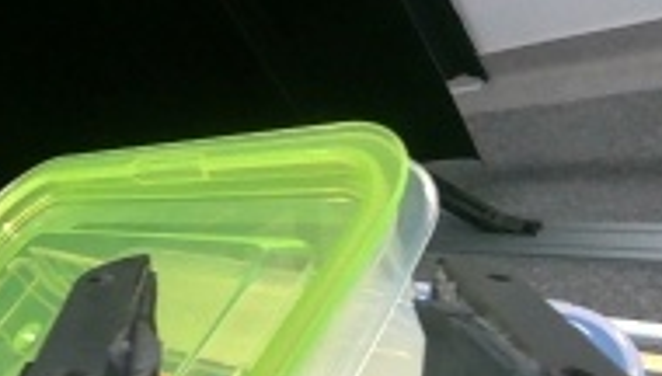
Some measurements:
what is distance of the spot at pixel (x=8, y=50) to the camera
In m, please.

1.149 metres

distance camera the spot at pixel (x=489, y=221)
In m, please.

1.515 metres

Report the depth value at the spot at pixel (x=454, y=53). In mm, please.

1877 millimetres

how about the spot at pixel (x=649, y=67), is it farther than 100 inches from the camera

no

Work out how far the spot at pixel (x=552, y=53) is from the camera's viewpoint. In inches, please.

70.7 inches

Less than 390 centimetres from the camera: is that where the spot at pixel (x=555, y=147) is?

yes

